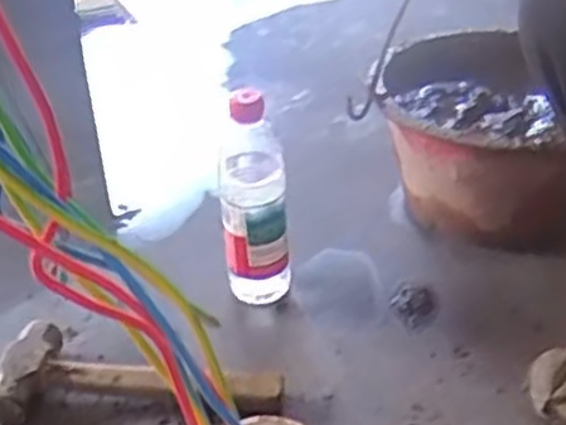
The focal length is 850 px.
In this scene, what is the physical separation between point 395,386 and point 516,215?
0.254m

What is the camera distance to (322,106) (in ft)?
3.939

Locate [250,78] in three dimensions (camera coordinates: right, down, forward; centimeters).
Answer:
(-5.0, -20.2, 128.3)

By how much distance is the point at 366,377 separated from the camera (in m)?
0.778

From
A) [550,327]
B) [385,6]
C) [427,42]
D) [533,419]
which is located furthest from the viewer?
[385,6]

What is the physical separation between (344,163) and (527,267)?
284 mm

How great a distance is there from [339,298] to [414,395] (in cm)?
15.0

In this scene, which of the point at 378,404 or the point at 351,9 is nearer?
the point at 378,404

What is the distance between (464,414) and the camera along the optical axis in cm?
74.0

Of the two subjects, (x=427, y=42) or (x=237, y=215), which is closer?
(x=237, y=215)

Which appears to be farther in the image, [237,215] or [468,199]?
[468,199]

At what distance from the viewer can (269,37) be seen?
1389mm

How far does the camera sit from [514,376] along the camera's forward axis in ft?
2.537

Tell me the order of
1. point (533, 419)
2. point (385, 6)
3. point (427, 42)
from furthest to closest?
point (385, 6) → point (427, 42) → point (533, 419)

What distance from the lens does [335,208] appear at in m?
1.008

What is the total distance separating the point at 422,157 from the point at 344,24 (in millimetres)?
583

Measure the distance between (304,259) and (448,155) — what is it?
18.9 cm

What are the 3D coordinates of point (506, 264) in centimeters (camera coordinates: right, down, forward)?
(23.6, 5.5, 91.0)

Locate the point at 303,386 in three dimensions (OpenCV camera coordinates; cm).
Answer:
(1.8, 15.6, 76.9)

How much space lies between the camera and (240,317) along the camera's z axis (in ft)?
2.810

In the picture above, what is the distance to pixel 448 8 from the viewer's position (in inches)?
57.04

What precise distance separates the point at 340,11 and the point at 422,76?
518 millimetres

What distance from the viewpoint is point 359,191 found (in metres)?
1.040
